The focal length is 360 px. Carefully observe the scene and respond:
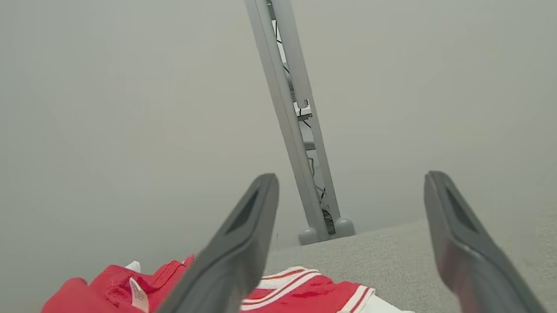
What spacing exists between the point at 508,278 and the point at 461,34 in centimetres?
64.1

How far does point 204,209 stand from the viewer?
75.7 centimetres

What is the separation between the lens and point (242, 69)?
665 millimetres

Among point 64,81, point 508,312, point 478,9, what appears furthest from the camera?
point 64,81

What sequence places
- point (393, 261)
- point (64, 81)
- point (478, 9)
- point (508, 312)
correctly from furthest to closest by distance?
point (64, 81) > point (478, 9) > point (393, 261) > point (508, 312)

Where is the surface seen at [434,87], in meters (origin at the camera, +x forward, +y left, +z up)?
(0.629, -0.284, 0.129)

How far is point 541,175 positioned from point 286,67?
21.61 inches

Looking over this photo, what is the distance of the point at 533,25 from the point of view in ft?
1.856

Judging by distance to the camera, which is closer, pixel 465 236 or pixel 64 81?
pixel 465 236

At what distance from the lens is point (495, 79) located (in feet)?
1.990

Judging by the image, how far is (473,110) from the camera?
631 millimetres

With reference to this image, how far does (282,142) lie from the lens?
0.698 metres

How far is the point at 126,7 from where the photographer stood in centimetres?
65.6

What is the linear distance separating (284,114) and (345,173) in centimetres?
16.5

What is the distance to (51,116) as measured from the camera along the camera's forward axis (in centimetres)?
73.0

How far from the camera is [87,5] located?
663 mm

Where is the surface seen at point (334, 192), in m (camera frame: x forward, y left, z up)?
(0.729, -0.112, -0.072)

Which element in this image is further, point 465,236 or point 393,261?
point 393,261

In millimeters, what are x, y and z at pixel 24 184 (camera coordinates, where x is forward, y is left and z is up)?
(780, 475, -53)

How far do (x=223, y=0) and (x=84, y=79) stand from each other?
0.926 ft

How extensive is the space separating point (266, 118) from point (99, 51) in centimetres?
30.3

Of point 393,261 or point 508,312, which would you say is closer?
point 508,312

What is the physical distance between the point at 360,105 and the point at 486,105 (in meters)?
0.239
